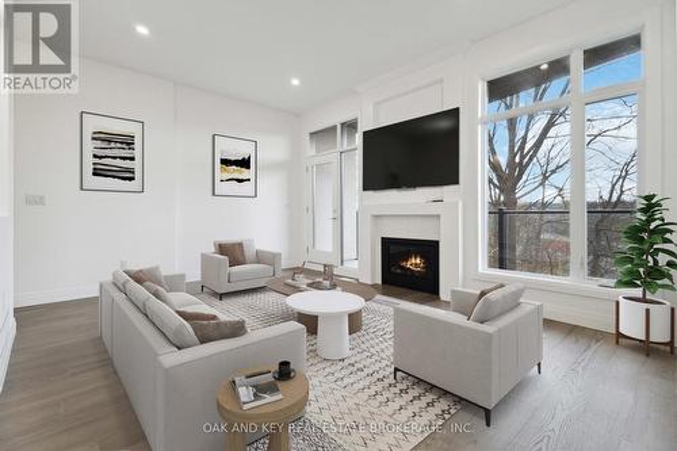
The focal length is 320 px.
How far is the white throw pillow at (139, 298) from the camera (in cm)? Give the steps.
Opposite edges: (128, 280), (145, 312)
True size: about 24.3 cm
Size in pixels = sqrt((145 - 128)^2 + (312 - 280)^2) = 36 px
Depth = focal length * true size / size in pixels = 320 * 24.3 / 36 = 216.0 cm
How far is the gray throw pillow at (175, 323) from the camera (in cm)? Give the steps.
Opposite edges: (148, 298), (193, 346)
True size: about 32.6 cm
Size in pixels = sqrt((193 - 148)^2 + (346 - 298)^2) = 66 px
Depth = focal length * true size / size in pixels = 320 * 32.6 / 66 = 158.1 cm
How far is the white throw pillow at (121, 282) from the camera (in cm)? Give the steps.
Opposite edges: (114, 270), (125, 291)
True size: about 19.5 cm
Size in pixels = sqrt((125 - 114)^2 + (291 - 270)^2) = 24 px
Depth = focal length * true size / size in pixels = 320 * 19.5 / 24 = 260.0 cm
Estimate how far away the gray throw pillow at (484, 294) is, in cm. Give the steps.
Opposite edges: (467, 317), (503, 283)
True size: about 35.0 cm
Size in pixels = sqrt((503 - 467)^2 + (317 - 283)^2) = 50 px
Depth = focal length * true size / size in pixels = 320 * 35.0 / 50 = 224.0 cm
